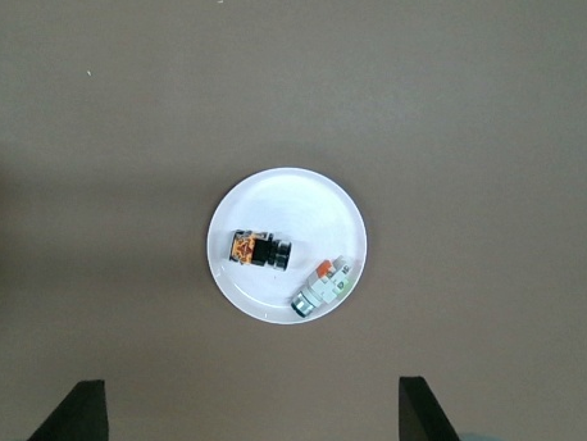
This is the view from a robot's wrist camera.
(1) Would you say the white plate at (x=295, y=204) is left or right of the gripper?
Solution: right
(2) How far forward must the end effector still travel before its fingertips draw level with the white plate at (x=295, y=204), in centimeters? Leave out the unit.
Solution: 41.9
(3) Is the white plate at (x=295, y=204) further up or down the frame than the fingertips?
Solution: up
